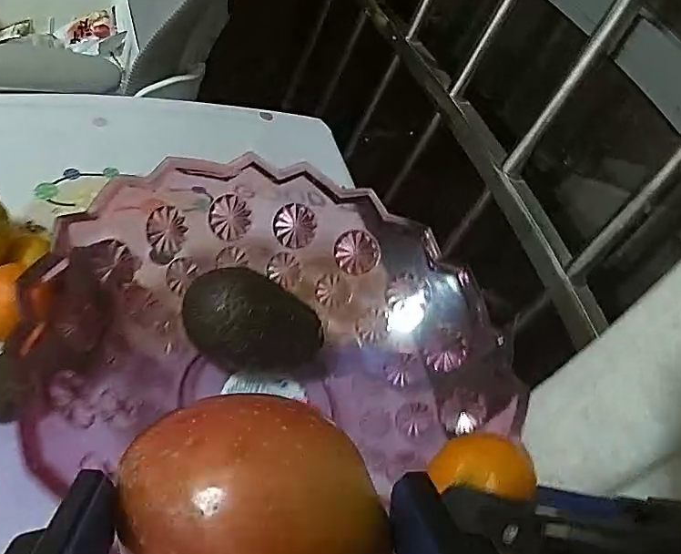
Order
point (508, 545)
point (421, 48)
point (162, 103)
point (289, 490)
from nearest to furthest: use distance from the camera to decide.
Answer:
point (289, 490)
point (508, 545)
point (162, 103)
point (421, 48)

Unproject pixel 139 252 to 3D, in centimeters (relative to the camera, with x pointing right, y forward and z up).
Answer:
(-11.3, 30.4, 1.5)

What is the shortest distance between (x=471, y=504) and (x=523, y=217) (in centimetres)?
33.7

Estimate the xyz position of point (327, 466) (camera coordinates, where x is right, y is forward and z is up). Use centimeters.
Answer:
(-0.2, 9.8, -3.4)

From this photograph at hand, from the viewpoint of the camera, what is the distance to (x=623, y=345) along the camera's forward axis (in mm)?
240

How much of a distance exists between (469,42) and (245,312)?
0.413m

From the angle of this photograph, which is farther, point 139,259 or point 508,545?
point 139,259

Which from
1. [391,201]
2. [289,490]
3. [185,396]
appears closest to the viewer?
[289,490]

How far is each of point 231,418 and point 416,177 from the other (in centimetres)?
55.0

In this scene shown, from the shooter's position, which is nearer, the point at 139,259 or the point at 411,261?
the point at 139,259

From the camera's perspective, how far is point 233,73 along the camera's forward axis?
92.8cm

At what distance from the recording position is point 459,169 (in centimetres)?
55.4

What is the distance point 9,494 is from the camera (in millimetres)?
228

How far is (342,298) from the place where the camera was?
0.367 m

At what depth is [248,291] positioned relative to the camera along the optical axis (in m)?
0.297

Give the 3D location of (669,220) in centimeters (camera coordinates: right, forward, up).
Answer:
(24.9, 36.9, 4.9)

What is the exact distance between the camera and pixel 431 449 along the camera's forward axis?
31.3 cm

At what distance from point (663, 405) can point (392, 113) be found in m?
0.517

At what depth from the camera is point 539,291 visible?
0.458 m

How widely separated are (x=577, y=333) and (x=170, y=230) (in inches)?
12.10

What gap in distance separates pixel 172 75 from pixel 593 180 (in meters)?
0.455

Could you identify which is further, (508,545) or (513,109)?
(513,109)

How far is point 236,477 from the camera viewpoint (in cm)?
9.0
